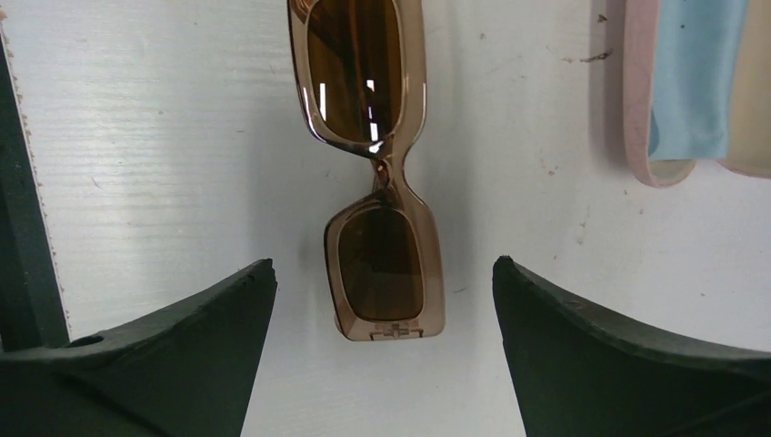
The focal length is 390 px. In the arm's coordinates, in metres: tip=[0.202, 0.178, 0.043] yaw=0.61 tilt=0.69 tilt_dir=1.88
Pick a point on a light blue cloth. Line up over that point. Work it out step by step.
Light blue cloth: pixel (699, 23)
Where the gripper would land: (372, 257)
Gap right in the picture ≈ 0.150 m
Gap up in the picture ≈ 0.093 m
Picture right, in the arm's axes = (cos(yaw), sin(yaw)) = (cos(0.61), sin(0.61)) = (0.820, 0.573)
Picture up, in the arm's axes = (-sin(yaw), cos(yaw)) = (-0.573, 0.820)
Move = gap right × picture right + gap up × picture up = 0.150 × (0.820, 0.573) + 0.093 × (-0.573, 0.820) = (0.070, 0.162) m
Target = tip + move = (0.202, 0.178) + (0.070, 0.162) = (0.272, 0.340) m
Distance to move = √(0.070² + 0.162²) = 0.176 m
Lined up before the move (within 0.02 m)? 0.176 ≥ 0.02, so no
